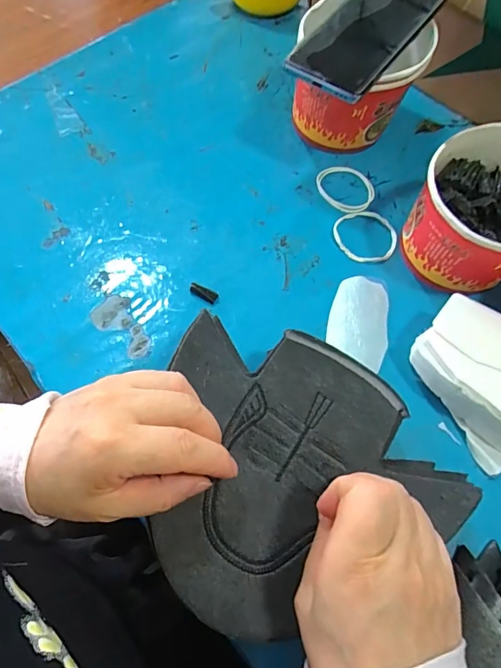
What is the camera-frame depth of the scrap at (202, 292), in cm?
38.4
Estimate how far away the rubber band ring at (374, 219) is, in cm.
40.4
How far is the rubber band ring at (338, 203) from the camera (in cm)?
42.8
